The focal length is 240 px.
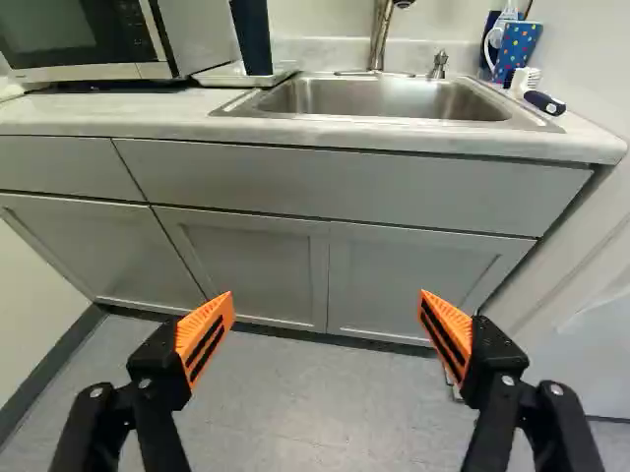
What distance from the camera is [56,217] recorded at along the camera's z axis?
0.667 metres

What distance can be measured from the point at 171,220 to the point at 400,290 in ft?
2.131

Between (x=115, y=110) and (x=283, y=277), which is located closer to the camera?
(x=115, y=110)

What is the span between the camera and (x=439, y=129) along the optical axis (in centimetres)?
38.8

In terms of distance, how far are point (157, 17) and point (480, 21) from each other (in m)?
0.897

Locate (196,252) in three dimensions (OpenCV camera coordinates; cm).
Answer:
(-37.4, 2.0, 69.2)

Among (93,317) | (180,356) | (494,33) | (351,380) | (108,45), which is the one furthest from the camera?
(93,317)

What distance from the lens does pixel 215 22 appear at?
2.145ft

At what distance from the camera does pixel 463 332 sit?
5.16 inches

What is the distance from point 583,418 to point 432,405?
94.8 cm

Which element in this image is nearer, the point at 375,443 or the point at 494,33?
the point at 494,33

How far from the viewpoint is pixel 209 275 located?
77.6 cm

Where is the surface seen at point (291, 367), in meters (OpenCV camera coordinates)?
(-0.124, 0.476, 0.920)

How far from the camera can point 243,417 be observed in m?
0.802

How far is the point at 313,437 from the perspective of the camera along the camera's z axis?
2.524 feet

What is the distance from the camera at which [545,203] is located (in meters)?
0.438

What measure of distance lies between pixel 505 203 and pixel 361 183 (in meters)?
0.279

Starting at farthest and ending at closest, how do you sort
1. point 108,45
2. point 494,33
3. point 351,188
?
1. point 494,33
2. point 108,45
3. point 351,188

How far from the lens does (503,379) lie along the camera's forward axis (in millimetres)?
105

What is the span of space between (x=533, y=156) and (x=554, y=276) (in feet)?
0.875

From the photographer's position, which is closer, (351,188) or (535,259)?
(351,188)

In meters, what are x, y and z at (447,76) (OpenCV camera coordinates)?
(0.401, -0.549, 0.754)

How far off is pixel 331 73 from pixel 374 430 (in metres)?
1.197
